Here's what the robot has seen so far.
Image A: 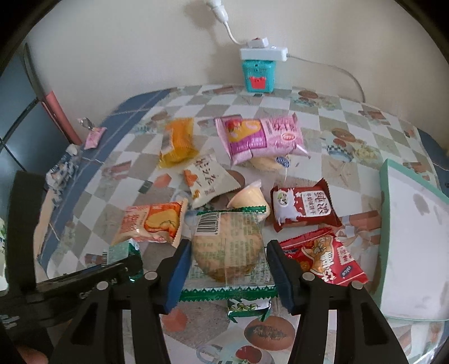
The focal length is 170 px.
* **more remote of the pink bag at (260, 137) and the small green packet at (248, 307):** The pink bag
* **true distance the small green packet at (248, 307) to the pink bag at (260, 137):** 17.0 centimetres
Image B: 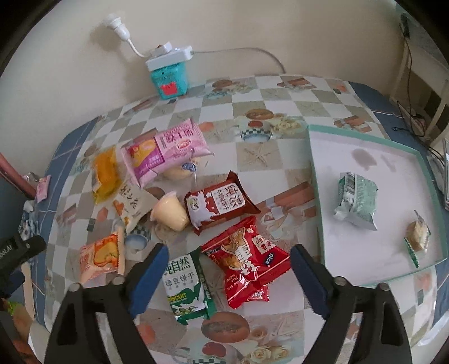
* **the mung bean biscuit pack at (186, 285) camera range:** 15.5 centimetres
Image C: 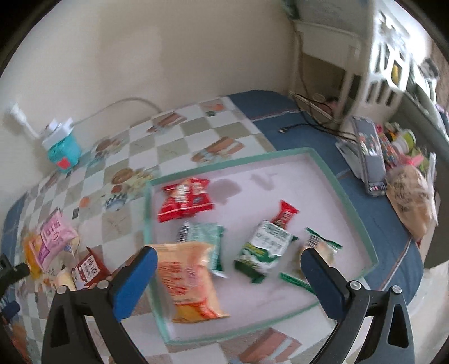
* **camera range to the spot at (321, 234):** 22.3 centimetres
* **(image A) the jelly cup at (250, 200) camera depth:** 18.2 centimetres
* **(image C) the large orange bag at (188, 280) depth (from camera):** 14.3 centimetres
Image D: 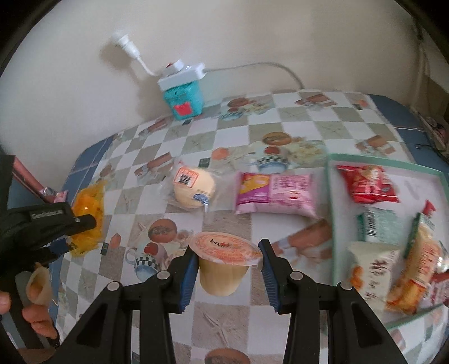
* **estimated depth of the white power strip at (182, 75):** 30.7 centimetres
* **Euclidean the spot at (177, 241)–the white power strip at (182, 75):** 34.7 centimetres
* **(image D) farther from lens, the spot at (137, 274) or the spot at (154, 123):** The spot at (154, 123)
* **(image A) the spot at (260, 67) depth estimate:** 31.6 centimetres
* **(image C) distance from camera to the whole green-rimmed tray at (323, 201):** 25.3 centimetres
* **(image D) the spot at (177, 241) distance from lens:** 22.7 centimetres
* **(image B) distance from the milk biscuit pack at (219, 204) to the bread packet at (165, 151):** 8.7 centimetres
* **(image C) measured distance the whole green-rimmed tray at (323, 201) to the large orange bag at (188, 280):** 23.3 centimetres
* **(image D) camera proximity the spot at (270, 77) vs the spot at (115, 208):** The spot at (115, 208)
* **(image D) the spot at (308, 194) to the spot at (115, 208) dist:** 34.3 centimetres
